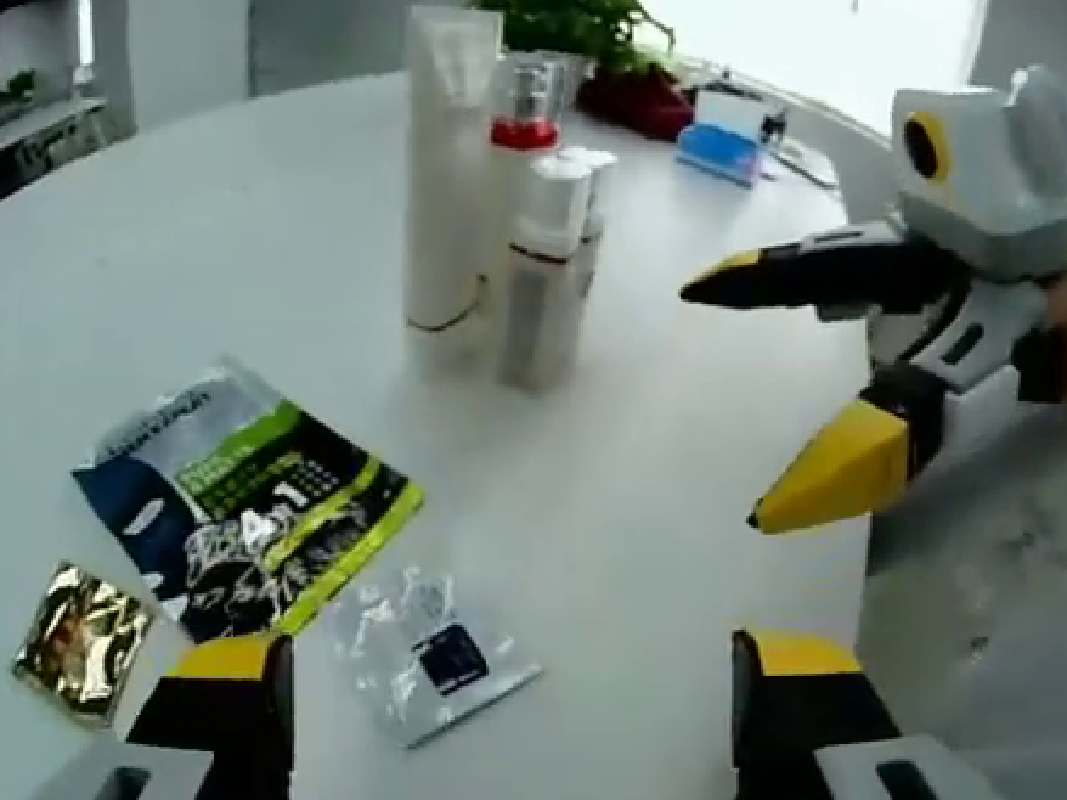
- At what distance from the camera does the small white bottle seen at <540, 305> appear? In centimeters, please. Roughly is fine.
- Somewhere near 24 centimeters.
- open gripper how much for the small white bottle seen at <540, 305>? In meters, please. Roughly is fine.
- That'd be about 0.03 meters.
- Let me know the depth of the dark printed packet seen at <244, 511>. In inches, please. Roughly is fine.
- The dark printed packet seen at <244, 511> sits about 8 inches away.
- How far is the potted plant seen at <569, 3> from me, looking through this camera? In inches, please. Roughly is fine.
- Roughly 27 inches from the viewpoint.
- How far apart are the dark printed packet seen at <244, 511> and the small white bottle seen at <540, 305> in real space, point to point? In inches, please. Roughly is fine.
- Somewhere around 6 inches.
